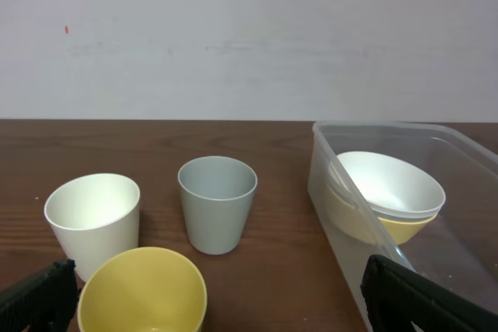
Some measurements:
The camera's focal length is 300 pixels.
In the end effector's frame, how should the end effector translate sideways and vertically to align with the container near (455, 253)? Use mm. right: 267 mm; down: 158 mm
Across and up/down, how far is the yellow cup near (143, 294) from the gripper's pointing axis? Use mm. left: 53 mm; down: 115 mm
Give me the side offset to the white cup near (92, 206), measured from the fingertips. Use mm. left: 119 mm
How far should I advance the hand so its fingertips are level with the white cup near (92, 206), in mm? about 174 mm
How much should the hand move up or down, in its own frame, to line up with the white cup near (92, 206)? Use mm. down: 91 mm
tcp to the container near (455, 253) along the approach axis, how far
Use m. about 0.182 m
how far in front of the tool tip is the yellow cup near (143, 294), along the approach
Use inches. about 3.5 in
